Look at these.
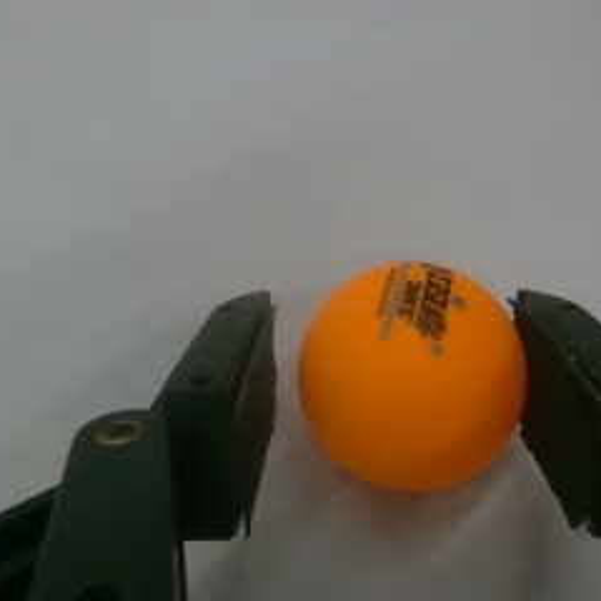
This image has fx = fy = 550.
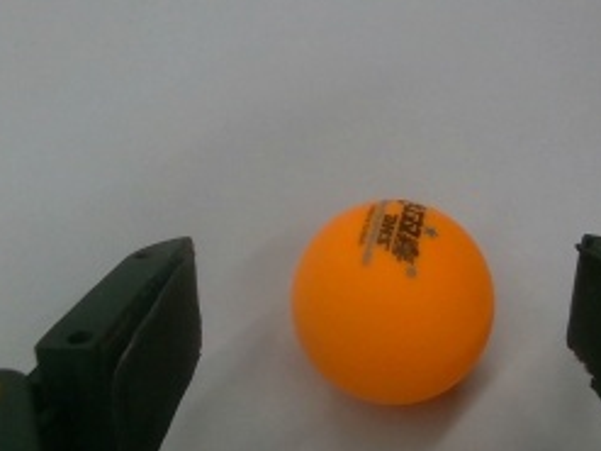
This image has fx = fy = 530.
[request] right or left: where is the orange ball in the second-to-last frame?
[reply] Right
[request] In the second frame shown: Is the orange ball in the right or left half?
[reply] Right
